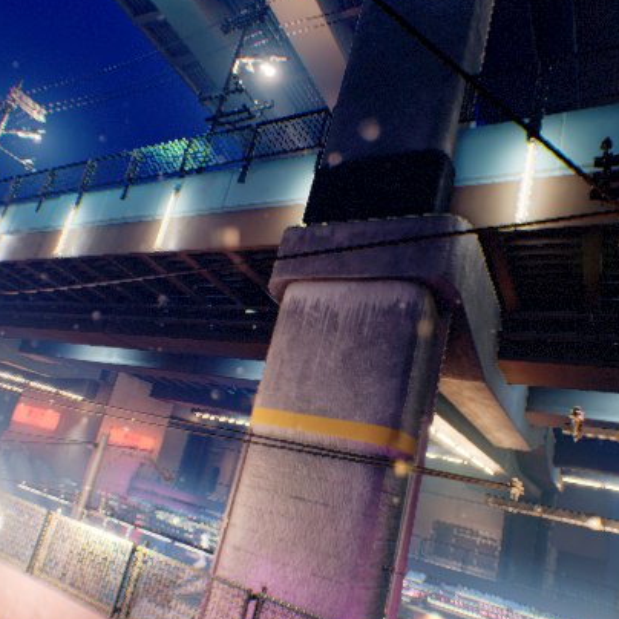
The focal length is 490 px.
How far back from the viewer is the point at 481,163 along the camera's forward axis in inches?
412

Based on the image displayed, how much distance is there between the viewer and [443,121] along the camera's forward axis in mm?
10646

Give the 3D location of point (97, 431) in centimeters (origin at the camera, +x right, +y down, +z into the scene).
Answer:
(-1661, 974, 3825)

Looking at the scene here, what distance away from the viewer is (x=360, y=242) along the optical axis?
10156 mm

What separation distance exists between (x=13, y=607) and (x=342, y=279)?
8839 mm

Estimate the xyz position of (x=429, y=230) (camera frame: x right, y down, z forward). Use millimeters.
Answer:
(2290, -1435, 9441)

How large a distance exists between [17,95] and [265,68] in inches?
623

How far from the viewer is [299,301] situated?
10.4 m

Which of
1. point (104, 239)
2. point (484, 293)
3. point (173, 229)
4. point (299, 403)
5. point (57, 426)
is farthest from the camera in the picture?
point (57, 426)

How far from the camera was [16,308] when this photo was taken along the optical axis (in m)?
24.9

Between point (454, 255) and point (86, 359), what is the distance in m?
26.2

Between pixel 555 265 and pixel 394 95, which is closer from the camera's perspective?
pixel 555 265

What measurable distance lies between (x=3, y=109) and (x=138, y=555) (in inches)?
1074

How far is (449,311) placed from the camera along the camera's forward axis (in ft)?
31.5

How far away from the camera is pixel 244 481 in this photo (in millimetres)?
9363

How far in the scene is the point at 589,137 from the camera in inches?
374

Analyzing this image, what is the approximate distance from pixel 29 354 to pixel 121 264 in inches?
831

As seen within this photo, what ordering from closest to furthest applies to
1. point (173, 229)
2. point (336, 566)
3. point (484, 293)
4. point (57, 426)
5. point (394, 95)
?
point (336, 566) < point (484, 293) < point (394, 95) < point (173, 229) < point (57, 426)

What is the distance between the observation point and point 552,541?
4042 centimetres

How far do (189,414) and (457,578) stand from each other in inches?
1147

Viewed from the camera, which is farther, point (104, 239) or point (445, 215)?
point (104, 239)

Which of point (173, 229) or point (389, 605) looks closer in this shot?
point (389, 605)

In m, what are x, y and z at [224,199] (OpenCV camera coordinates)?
(-2.34, -2.95, 14.27)
